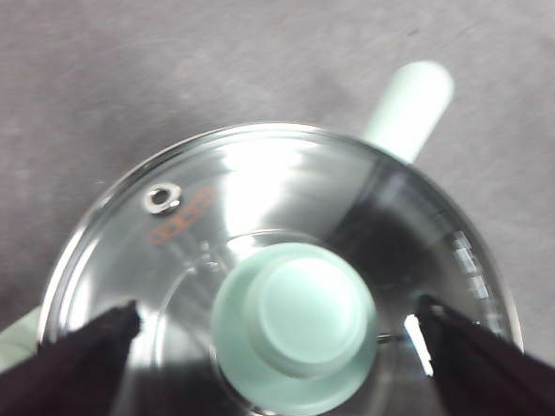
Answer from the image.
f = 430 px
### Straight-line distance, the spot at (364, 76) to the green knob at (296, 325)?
30.1 cm.

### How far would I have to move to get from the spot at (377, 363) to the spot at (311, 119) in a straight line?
20.9 cm.

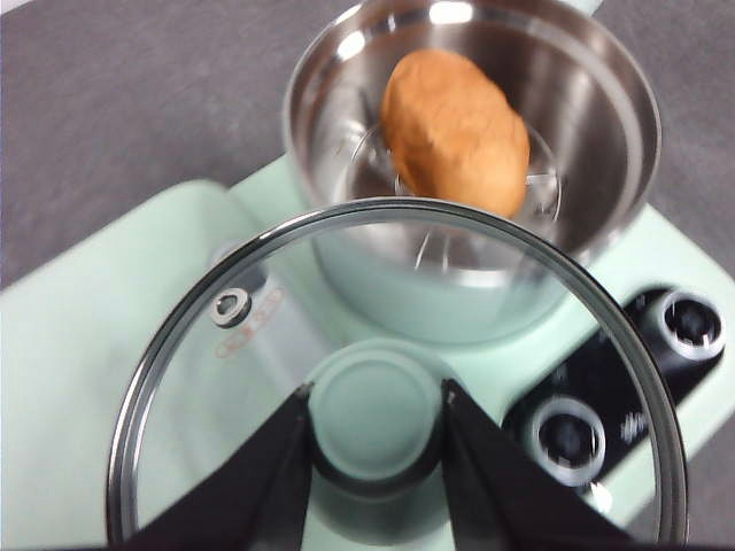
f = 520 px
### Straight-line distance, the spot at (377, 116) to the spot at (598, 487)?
20.3 cm.

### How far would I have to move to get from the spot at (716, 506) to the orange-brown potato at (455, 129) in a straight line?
25.1 cm.

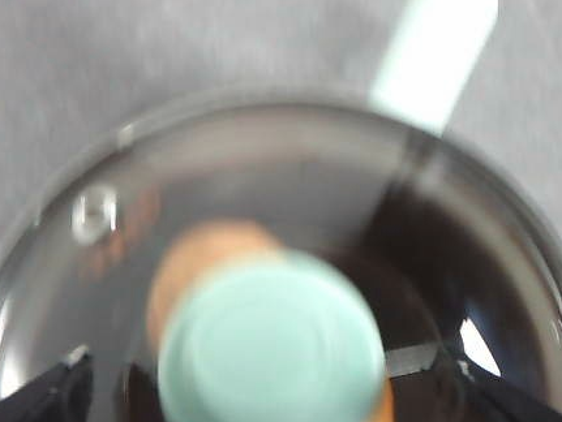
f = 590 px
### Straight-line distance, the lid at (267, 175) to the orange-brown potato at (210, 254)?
3.0 cm.

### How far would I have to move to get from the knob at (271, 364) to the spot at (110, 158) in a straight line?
8.5 cm.

